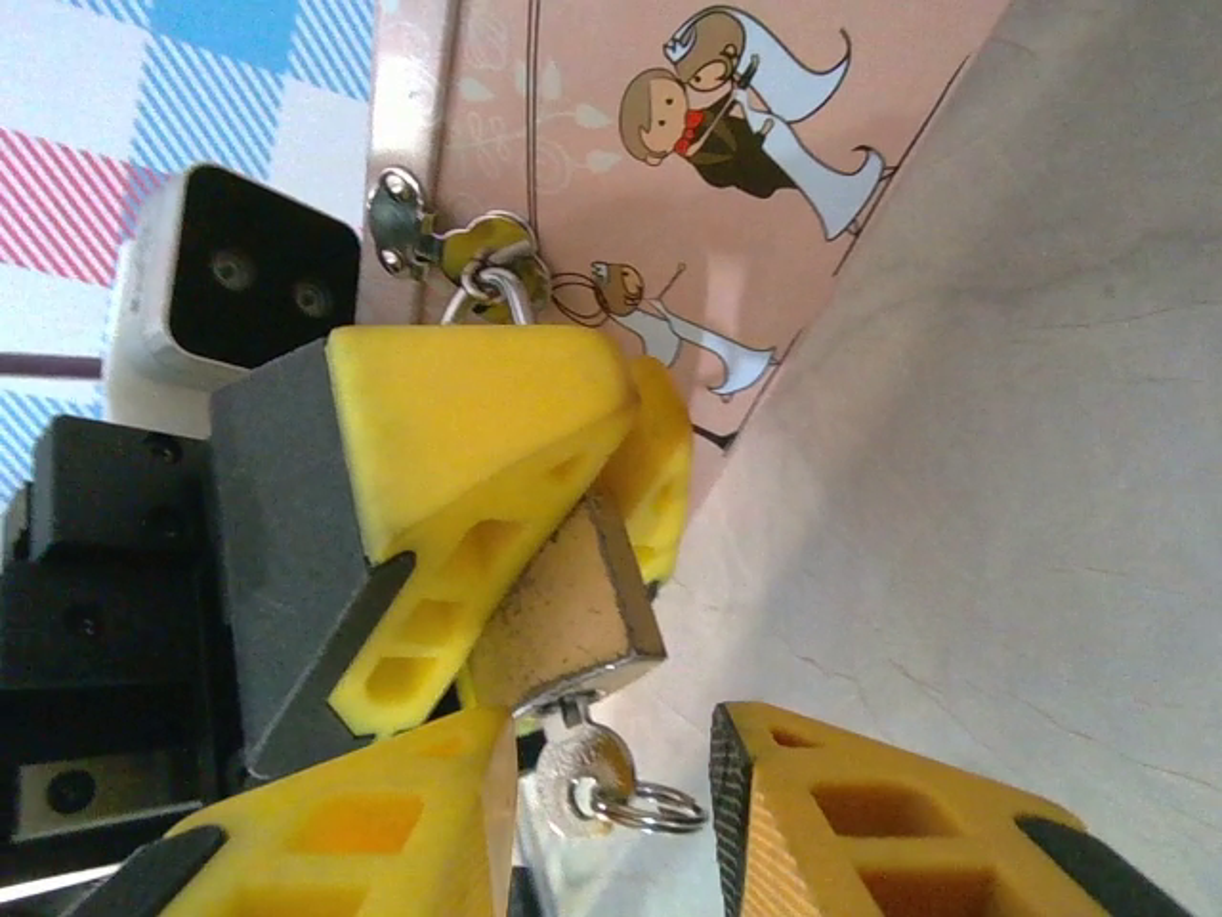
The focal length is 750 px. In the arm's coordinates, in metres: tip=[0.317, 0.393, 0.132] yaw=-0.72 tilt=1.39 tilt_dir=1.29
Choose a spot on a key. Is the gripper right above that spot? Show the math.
Key: pixel (583, 763)
Where the gripper would land: (614, 744)
Error right in the picture ≈ -0.005 m
Error up in the picture ≈ -0.002 m
Picture right, in the arm's axes = (cos(yaw), sin(yaw)) = (cos(-0.72), sin(-0.72)) = (0.752, -0.659)
Picture up, in the arm's axes = (-sin(yaw), cos(yaw)) = (0.659, 0.752)
Move = error right * picture right + error up * picture up = -0.005 * (0.752, -0.659) + (-0.002) * (0.659, 0.752) = (-0.005, 0.002) m
New position = tip + move = (0.317, 0.393) + (-0.005, 0.002) = (0.312, 0.395) m
Distance to move = sqrt((-0.005)^2 + 0.002^2) = 0.005 m
Lined up (within 0.02 m)? 0.005 < 0.02, so yes
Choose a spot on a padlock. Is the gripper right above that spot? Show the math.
Padlock: pixel (564, 612)
Where the gripper would land: (614, 744)
Error right in the picture ≈ 0.002 m
Error up in the picture ≈ 0.015 m
Picture right, in the arm's axes = (cos(yaw), sin(yaw)) = (cos(-0.72), sin(-0.72)) = (0.752, -0.659)
Picture up, in the arm's axes = (-sin(yaw), cos(yaw)) = (0.659, 0.752)
Move = error right * picture right + error up * picture up = 0.002 * (0.752, -0.659) + 0.015 * (0.659, 0.752) = (0.011, 0.010) m
New position = tip + move = (0.317, 0.393) + (0.011, 0.010) = (0.328, 0.403) m
Distance to move = sqrt(0.011^2 + 0.010^2) = 0.015 m
Lined up (within 0.02 m)? 0.015 < 0.02, so yes
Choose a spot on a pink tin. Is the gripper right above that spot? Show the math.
Pink tin: pixel (631, 172)
Where the gripper would land: (614, 744)
Error right in the picture ≈ 0.031 m
Error up in the picture ≈ 0.072 m
Picture right, in the arm's axes = (cos(yaw), sin(yaw)) = (cos(-0.72), sin(-0.72)) = (0.752, -0.659)
Picture up, in the arm's axes = (-sin(yaw), cos(yaw)) = (0.659, 0.752)
Move = error right * picture right + error up * picture up = 0.031 * (0.752, -0.659) + 0.072 * (0.659, 0.752) = (0.071, 0.034) m
New position = tip + move = (0.317, 0.393) + (0.071, 0.034) = (0.388, 0.427) m
Distance to move = sqrt(0.071^2 + 0.034^2) = 0.079 m
Lined up (within 0.02 m)? 0.079 >= 0.02, so no
